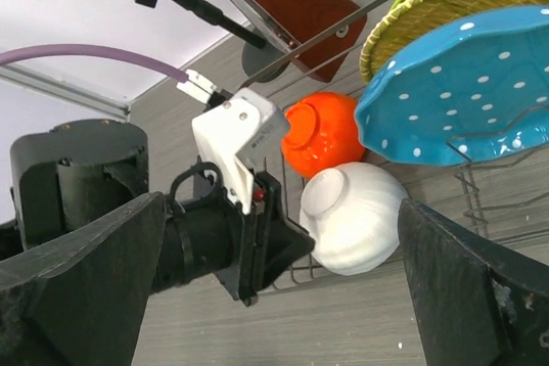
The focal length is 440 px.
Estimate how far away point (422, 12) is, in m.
0.334
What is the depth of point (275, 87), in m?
0.668
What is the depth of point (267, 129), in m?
0.283
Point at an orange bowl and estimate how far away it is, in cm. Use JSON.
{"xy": [321, 145], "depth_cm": 49.0}
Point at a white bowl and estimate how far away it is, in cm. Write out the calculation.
Position in the image: (355, 194)
Edge pixels: (340, 273), (359, 163)
Span in the image = sqrt((359 - 340)^2 + (273 - 163)^2) = 112 px
Real span: about 10.7 cm
Distance from the camera = focal length * real span / span in the image = 440 * 10.7 / 112 = 42.0 cm
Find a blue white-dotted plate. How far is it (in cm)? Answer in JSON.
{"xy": [511, 75], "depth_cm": 32.0}
